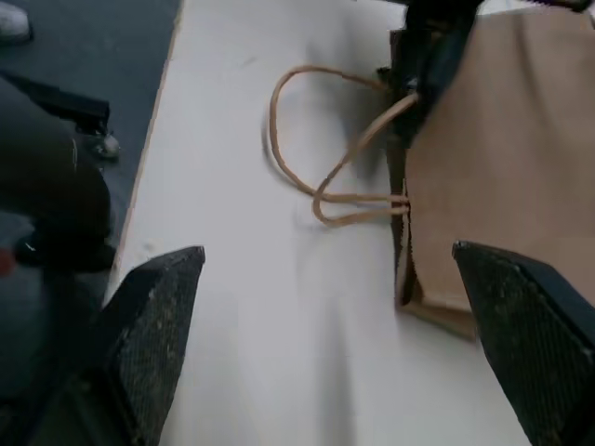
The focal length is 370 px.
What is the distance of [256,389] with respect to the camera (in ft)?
0.488

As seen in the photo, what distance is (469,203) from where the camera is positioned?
19.5 centimetres

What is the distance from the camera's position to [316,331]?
17.0 centimetres

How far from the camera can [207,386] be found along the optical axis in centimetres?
14.0

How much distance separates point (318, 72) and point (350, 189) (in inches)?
3.41

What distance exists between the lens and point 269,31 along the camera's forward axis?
0.236 m

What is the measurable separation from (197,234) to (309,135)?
93 mm

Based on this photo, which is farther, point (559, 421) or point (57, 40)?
point (57, 40)

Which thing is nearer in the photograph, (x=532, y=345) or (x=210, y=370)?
(x=532, y=345)

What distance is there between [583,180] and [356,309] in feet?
0.448

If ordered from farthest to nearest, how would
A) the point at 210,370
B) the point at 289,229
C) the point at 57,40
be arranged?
the point at 57,40
the point at 289,229
the point at 210,370

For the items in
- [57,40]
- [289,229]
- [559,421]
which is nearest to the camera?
[559,421]

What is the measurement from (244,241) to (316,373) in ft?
0.224

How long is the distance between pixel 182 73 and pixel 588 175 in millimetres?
220

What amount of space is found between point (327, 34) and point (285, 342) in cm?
21.5

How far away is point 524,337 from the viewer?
0.235ft

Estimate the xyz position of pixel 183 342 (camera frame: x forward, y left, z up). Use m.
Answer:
(0.084, 0.026, -0.028)

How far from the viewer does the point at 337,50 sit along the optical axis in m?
0.259

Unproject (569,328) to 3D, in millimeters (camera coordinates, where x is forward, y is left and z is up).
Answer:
(60, -46, -18)

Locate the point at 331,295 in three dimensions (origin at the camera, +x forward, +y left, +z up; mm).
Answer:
(180, -19, -35)

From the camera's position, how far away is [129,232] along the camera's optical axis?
0.500ft

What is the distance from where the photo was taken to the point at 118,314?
2.49 inches
